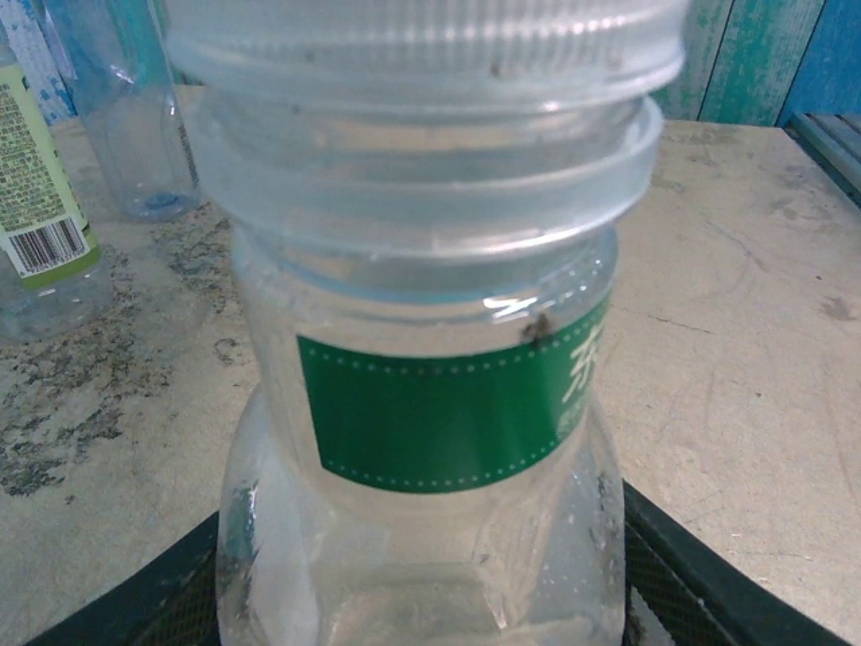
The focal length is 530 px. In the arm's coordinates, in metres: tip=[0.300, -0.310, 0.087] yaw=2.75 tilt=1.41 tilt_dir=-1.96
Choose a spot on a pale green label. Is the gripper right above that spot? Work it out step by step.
Pale green label: pixel (34, 202)
Going straight down, the gripper lands: below the picture
Offset right in the picture: about -0.169 m
Offset up in the picture: about 0.150 m
Picture right, in the arm's axes = (cos(yaw), sin(yaw)) = (cos(2.75), sin(2.75)) = (-0.924, 0.382)
Picture up, in the arm's axes = (-sin(yaw), cos(yaw)) = (-0.382, -0.924)
Move = offset right * picture right + offset up * picture up = -0.169 * (-0.924, 0.382) + 0.150 * (-0.382, -0.924) = (0.099, -0.203) m
New position = tip + move = (0.300, -0.310) + (0.099, -0.203) = (0.399, -0.513) m
Distance to move = sqrt(0.099^2 + (-0.203)^2) = 0.226 m
Lined up (within 0.02 m)? 0.226 >= 0.02, so no
